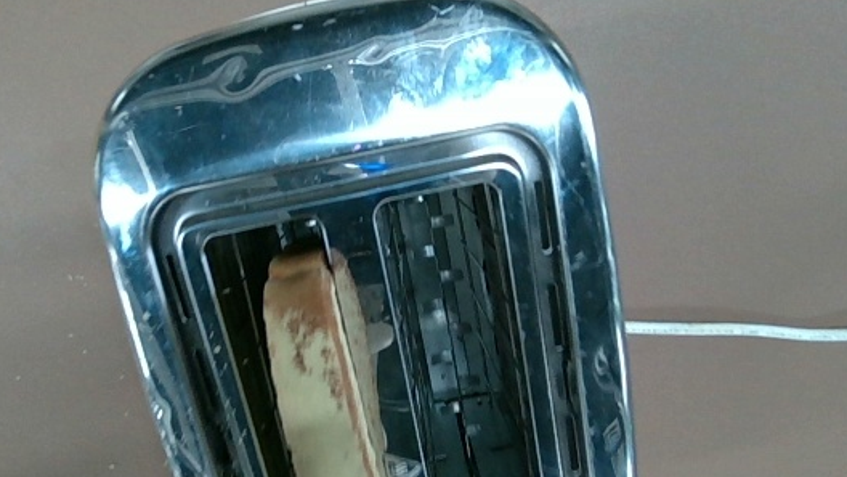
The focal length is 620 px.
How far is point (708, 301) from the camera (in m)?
0.37
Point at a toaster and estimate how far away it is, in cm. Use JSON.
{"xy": [400, 130], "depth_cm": 17.1}
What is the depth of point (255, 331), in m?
0.20
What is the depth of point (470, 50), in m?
0.17
